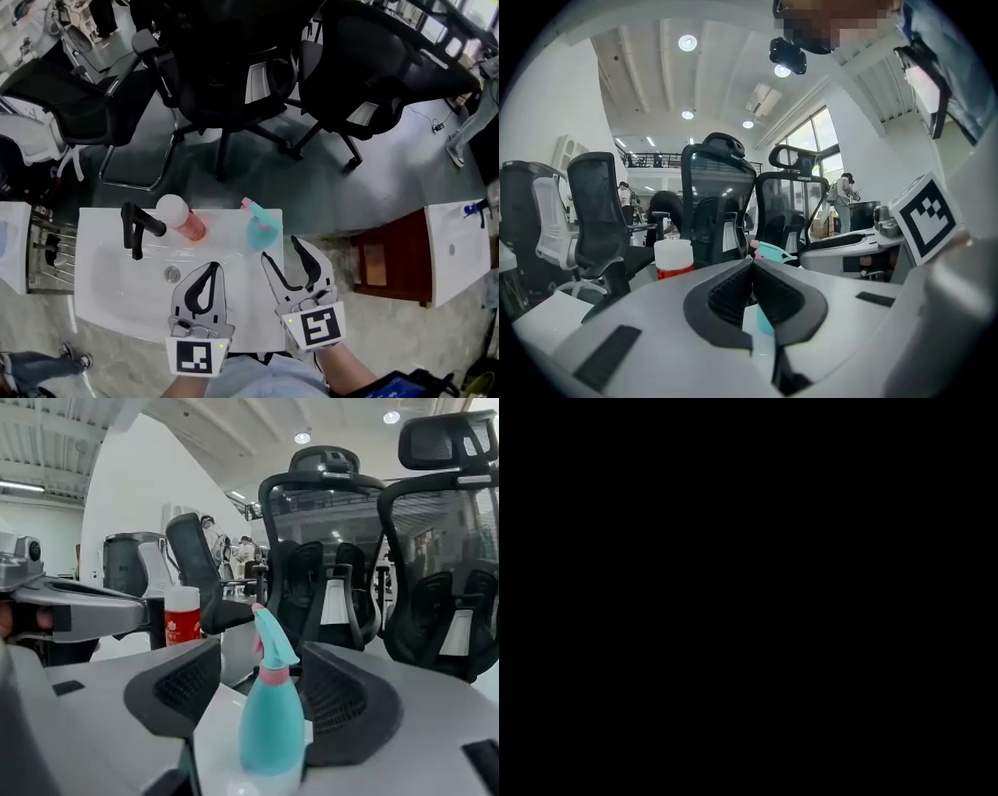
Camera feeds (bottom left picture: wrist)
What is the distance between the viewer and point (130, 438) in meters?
1.412

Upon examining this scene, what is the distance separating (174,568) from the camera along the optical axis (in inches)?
78.17

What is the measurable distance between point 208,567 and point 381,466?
548.3 cm

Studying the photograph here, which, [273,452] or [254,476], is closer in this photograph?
[273,452]

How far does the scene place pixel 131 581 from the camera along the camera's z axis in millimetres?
1430

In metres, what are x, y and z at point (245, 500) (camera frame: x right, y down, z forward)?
(-0.187, -3.724, 5.748)

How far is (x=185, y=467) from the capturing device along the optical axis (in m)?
2.743

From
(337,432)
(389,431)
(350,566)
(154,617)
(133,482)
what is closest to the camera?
(154,617)

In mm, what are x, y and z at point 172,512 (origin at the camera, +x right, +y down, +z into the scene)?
(-1413, -1474, 2620)

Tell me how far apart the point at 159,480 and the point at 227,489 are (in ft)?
14.141

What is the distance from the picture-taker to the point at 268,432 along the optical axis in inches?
147.85

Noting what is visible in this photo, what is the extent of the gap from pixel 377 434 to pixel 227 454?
5050 mm

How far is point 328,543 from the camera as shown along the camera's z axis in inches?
21.48

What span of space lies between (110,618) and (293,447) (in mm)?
6283

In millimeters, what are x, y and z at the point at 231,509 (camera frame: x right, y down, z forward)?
(-539, -2442, 4231)

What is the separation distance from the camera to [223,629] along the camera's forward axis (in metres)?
0.871

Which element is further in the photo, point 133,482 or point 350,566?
point 133,482

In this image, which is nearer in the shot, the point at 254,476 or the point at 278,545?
the point at 278,545

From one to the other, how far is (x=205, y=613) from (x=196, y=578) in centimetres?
27.6

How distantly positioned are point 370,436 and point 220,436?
4.690 m

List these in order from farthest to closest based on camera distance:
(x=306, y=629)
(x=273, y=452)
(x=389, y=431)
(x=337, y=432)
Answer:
(x=273, y=452)
(x=337, y=432)
(x=389, y=431)
(x=306, y=629)

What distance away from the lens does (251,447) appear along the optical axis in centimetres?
440.3

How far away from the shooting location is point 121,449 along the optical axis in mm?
1340
